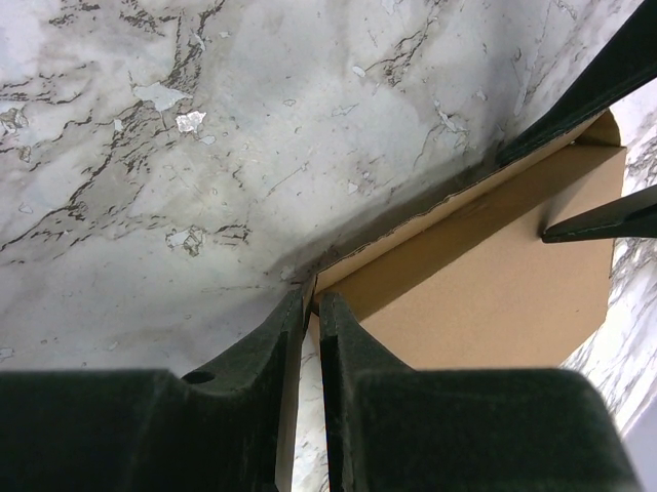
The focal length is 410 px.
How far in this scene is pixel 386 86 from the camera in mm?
162

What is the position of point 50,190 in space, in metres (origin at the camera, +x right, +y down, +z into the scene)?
(-0.078, -0.016, 0.112)

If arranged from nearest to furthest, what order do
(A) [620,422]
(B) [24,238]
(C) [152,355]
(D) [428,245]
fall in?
(B) [24,238] → (C) [152,355] → (D) [428,245] → (A) [620,422]

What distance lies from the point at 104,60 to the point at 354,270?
0.112 meters

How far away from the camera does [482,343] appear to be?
20.0 cm

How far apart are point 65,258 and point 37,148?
0.106ft

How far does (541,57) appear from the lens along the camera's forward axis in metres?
0.209

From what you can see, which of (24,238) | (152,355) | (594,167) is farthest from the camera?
(594,167)

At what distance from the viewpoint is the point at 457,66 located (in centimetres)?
17.9

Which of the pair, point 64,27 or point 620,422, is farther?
point 620,422

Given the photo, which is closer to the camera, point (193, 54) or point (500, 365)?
point (193, 54)

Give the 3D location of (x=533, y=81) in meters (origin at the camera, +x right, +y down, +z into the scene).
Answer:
(0.107, -0.088, 0.211)

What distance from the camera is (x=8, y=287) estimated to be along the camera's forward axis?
0.371 feet

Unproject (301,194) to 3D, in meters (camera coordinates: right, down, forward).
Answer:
(-0.011, -0.021, 0.156)

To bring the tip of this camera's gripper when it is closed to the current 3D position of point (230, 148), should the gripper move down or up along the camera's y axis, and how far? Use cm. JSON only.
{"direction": "up", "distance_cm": 5.2}

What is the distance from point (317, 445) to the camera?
0.206 m

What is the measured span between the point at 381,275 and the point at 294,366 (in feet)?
0.232

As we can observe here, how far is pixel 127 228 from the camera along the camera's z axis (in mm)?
126

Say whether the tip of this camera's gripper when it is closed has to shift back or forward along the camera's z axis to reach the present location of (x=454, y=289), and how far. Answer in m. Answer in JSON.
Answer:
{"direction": "forward", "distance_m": 0.025}

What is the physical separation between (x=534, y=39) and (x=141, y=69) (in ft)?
0.616

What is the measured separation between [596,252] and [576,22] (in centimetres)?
13.1

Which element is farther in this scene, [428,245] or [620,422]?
[620,422]

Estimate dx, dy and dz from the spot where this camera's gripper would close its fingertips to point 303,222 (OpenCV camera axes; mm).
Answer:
(-4, -28, 11)

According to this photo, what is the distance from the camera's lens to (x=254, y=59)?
0.429ft

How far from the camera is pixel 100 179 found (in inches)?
4.63

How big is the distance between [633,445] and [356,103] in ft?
2.149

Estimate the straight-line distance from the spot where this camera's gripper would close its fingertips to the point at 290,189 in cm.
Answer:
4.1
